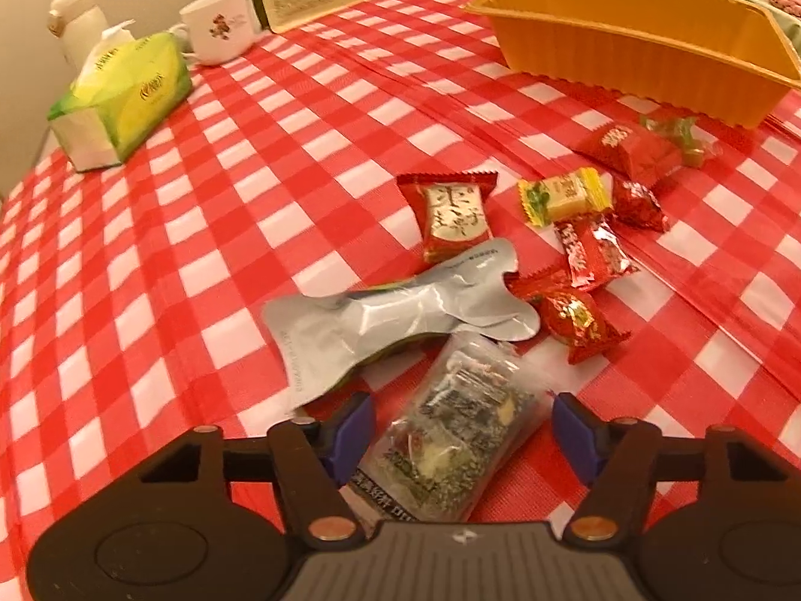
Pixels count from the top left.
Let me know the length of the snack packet located at (560, 198).
[a] 4.5 centimeters [b] 15.4 centimeters [c] 8.3 centimeters
a
The snack packet located at (560, 198) is how far from the camera?
[a] 128.4 centimeters [b] 22.6 centimeters [c] 40.3 centimeters [d] 72.0 centimeters
b
How far away from the viewer does the green packet located at (124, 92) sit?
[a] 13.8 centimeters [b] 29.2 centimeters [c] 6.5 centimeters
b
